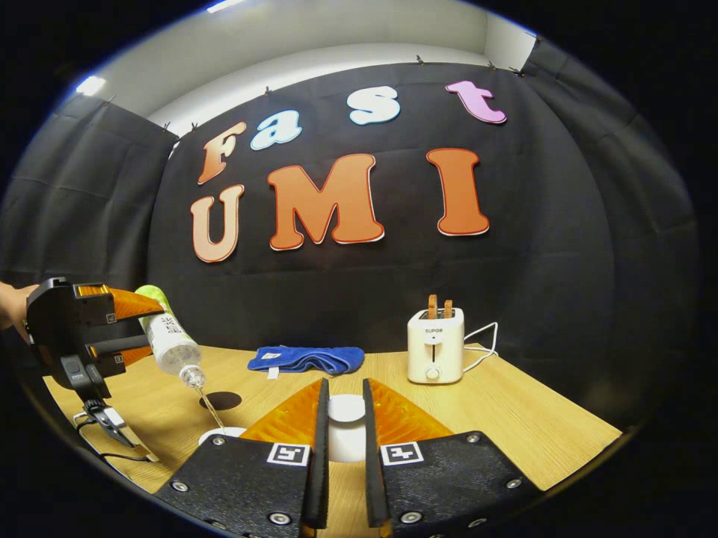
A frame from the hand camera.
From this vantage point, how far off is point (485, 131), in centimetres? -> It's roughly 53.9 centimetres from the lens.
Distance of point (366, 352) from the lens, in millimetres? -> It's roughly 689 millimetres from the lens.
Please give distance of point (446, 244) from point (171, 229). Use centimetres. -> Just about 113.9 centimetres.
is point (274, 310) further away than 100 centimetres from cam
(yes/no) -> No
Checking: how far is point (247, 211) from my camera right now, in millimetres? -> Estimated at 746 millimetres.
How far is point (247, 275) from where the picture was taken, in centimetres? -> The camera is 74.4 centimetres from point (247, 275).
